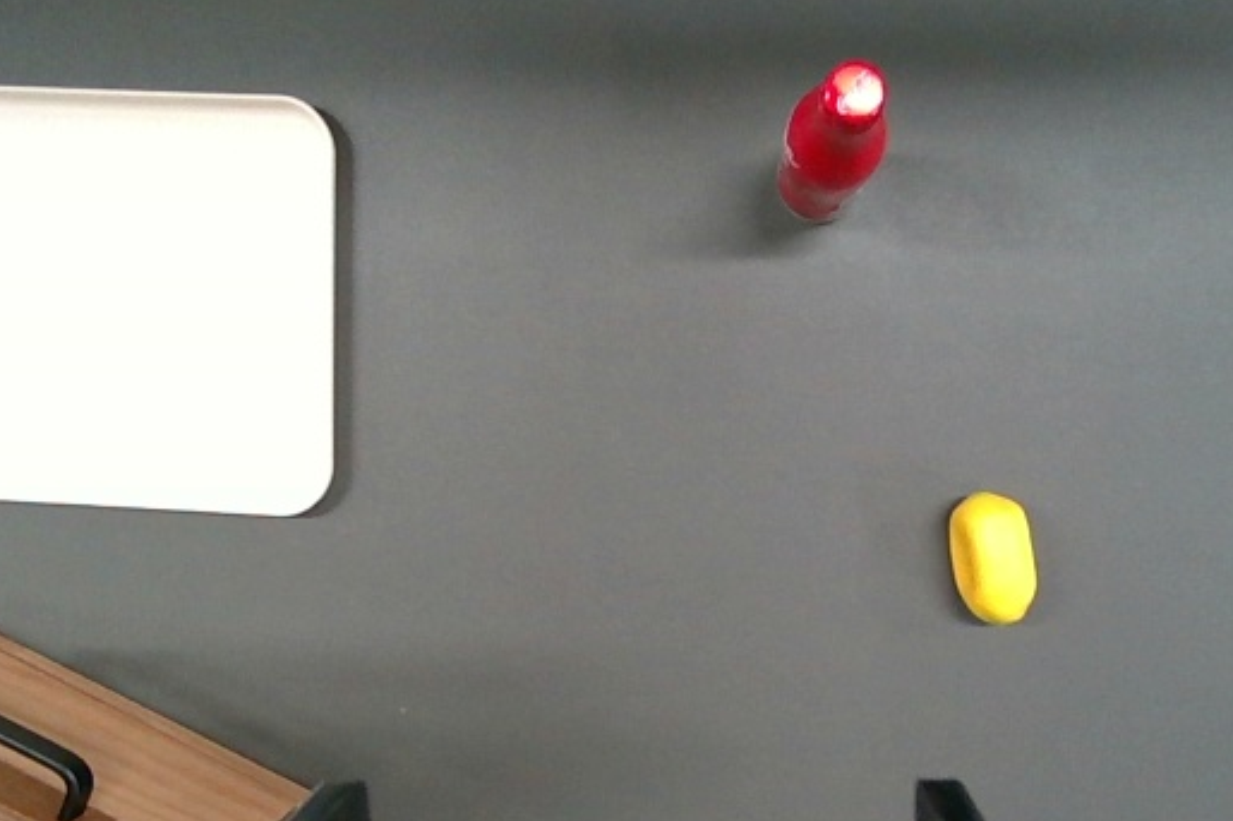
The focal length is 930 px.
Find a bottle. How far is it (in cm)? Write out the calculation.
Pixel: (835, 133)
Endpoints: (792, 111), (876, 167)
Size in the image = √((876 − 792)² + (167 − 111)²) = 101 px
Actual size ≈ 4.9 cm
Depth = focal length × actual size ÷ size in the image = 930 × 4.9 ÷ 101 = 45.1 cm
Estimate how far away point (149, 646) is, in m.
0.621
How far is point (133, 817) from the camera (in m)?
0.530
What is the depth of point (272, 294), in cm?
59.4
